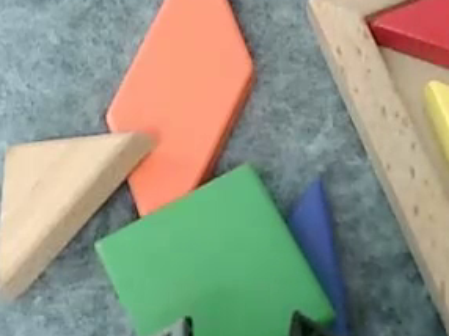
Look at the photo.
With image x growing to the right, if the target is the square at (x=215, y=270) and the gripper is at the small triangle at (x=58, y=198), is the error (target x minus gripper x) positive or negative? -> Positive.
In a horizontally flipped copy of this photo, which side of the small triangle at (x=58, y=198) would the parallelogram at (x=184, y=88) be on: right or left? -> Left.
